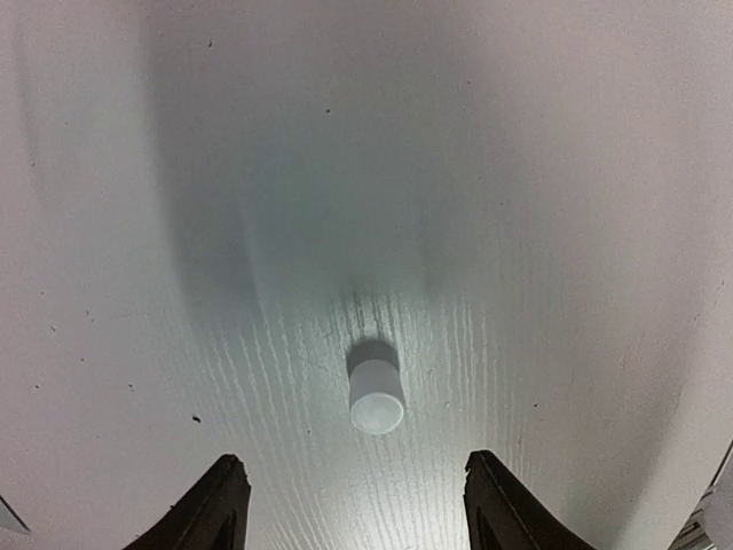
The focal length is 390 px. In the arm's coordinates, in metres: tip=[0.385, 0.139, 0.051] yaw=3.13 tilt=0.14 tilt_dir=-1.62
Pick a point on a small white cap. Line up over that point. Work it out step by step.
Small white cap: at (376, 395)
Going straight down, the gripper lands at: (354, 391)
Gap right in the image: about 0.008 m
Gap up in the image: about 0.000 m
Image right, in the arm's axes = (cos(yaw), sin(yaw)) = (cos(3.13), sin(3.13)) = (-1.000, 0.012)
Image up, in the arm's axes = (-sin(yaw), cos(yaw)) = (-0.012, -1.000)
Move = gap right * image right + gap up * image up = 0.008 * (-1.000, 0.012) + 0.000 * (-0.012, -1.000) = (-0.008, 0.000) m
Goal = tip + move = (0.385, 0.139) + (-0.008, 0.000) = (0.377, 0.139) m
Length of the move = sqrt((-0.008)^2 + 0.000^2) = 0.008 m
Lined up already (within 0.02 m)? 0.008 < 0.02, so yes
